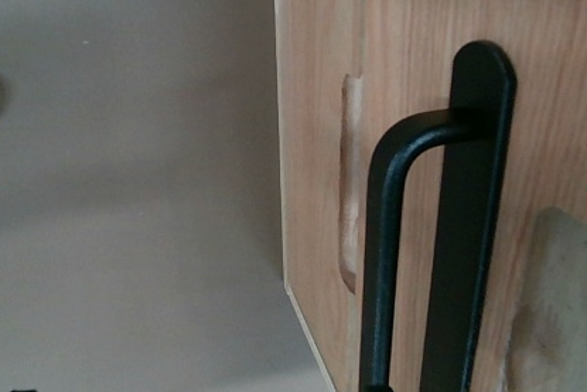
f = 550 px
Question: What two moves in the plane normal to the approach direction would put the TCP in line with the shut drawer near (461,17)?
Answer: Right: 8.1 centimeters; up: 10.5 centimeters

